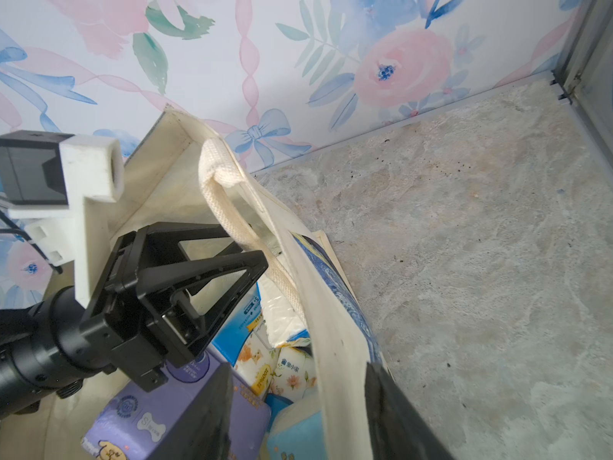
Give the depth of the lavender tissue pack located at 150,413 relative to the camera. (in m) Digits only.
0.214

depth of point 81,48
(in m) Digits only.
0.376

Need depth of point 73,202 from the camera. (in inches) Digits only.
5.4

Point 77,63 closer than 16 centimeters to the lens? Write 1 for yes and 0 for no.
0

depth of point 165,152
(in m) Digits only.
0.233

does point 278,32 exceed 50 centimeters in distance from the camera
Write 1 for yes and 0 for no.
0

